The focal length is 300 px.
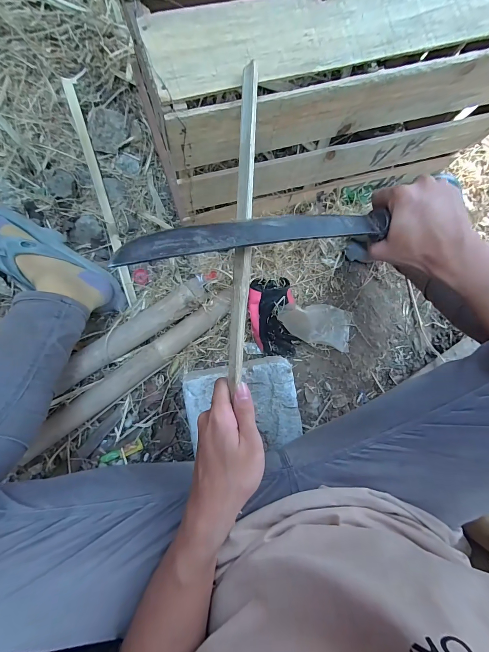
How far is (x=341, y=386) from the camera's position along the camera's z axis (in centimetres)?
64.6

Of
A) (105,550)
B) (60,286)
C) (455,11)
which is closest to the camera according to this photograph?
(105,550)

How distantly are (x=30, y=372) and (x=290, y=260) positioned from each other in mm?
491

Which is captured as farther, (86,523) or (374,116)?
(374,116)

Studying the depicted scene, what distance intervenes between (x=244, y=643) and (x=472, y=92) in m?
0.703

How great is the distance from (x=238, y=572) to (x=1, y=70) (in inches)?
38.44

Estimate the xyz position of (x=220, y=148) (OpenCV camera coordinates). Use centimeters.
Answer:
(-3.0, -22.1, 37.0)

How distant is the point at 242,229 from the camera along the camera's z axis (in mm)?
295

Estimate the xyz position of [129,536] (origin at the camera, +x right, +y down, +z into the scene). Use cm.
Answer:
(-12.0, 22.1, 31.3)

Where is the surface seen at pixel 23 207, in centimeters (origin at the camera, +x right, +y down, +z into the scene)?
(-46.0, -24.7, 62.0)

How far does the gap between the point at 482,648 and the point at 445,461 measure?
210 mm

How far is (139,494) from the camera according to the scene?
0.334 meters

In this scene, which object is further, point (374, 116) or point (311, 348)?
point (311, 348)

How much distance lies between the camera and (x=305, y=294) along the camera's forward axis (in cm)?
65.2

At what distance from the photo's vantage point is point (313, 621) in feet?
0.742

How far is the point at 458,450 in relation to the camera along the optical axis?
34.2 cm

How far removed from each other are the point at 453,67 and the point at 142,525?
644 millimetres

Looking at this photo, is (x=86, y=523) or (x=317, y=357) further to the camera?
(x=317, y=357)

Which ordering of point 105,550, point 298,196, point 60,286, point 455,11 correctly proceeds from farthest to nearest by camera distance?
point 298,196 → point 60,286 → point 455,11 → point 105,550

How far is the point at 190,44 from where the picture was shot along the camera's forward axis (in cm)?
31.0

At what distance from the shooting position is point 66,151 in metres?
0.633

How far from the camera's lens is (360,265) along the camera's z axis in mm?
684

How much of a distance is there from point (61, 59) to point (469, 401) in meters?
0.979
